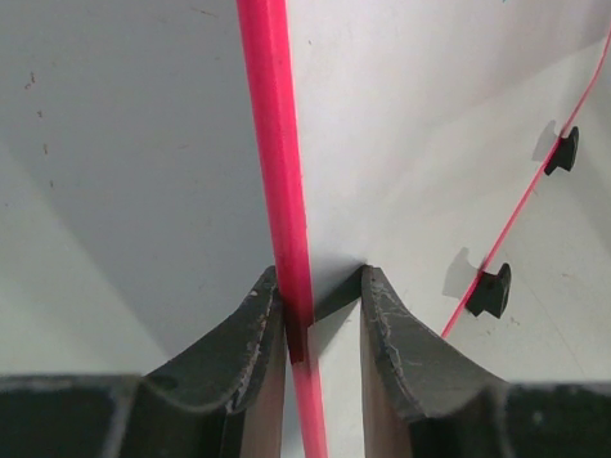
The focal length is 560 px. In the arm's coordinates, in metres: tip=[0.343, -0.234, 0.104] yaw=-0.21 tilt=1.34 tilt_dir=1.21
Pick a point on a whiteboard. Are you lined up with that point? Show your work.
Whiteboard: at (430, 9)
Where the gripper would land if lowered straight down: (201, 343)
Offset right in the picture ≈ 0.000 m
Offset up in the picture ≈ 0.056 m
Picture right, in the arm's axes = (cos(yaw), sin(yaw)) = (cos(-0.21), sin(-0.21)) = (0.978, -0.208)
Picture up, in the arm's axes = (-sin(yaw), cos(yaw)) = (0.208, 0.978)
Move = offset right * picture right + offset up * picture up = 0.000 * (0.978, -0.208) + 0.056 * (0.208, 0.978) = (0.012, 0.055) m
Goal = tip + move = (0.343, -0.234) + (0.012, 0.055) = (0.355, -0.179) m
Length of the move = sqrt(0.012^2 + 0.055^2) = 0.056 m
Lined up (within 0.02 m)? 0.056 >= 0.02, so no
